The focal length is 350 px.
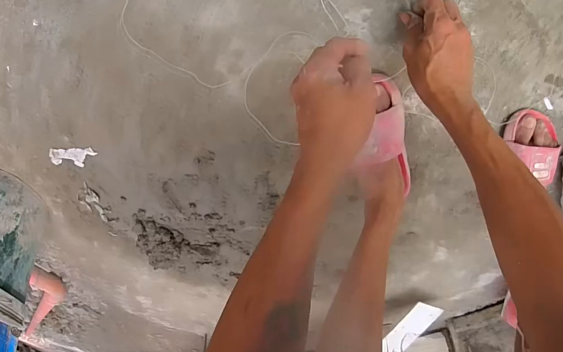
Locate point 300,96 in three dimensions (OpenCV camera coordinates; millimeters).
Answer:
(15, -66, 289)

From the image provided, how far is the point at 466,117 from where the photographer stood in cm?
26.5

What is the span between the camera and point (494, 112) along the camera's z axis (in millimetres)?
437

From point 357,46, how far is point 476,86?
22.0cm

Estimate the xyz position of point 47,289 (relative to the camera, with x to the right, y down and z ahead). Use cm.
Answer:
(-103.7, 44.0, 121.3)

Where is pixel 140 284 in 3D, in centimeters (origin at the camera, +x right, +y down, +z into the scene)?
(-52.8, 37.6, 117.0)

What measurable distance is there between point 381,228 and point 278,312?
25.4 cm

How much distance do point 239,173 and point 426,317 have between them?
2.231 feet

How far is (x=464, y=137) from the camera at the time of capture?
268 millimetres

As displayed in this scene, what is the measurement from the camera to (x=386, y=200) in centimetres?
47.0

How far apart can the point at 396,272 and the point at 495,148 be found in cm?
61.6

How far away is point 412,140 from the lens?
1.680ft

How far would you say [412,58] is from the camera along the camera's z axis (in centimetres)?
31.3

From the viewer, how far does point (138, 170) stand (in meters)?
0.652

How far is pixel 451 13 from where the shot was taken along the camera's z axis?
0.972 ft

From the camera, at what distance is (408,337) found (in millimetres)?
927
